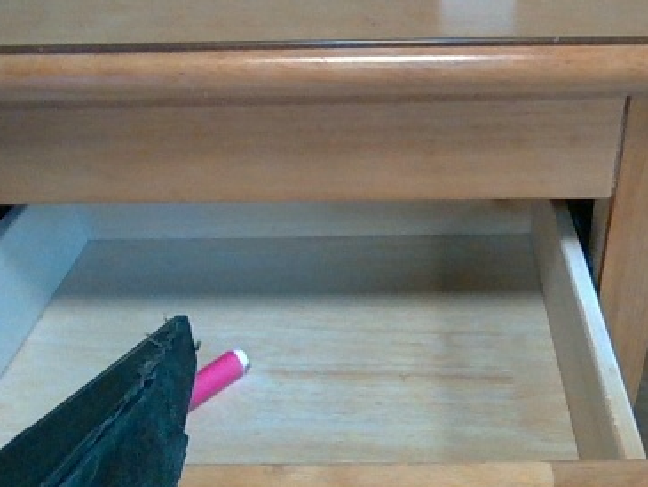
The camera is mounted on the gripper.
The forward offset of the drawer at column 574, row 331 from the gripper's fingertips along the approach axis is 20cm.
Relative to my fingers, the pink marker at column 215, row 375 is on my left.
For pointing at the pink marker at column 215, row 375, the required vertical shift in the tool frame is down.
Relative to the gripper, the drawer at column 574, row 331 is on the right.
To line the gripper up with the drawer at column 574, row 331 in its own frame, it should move 7cm to the right and 18cm down.
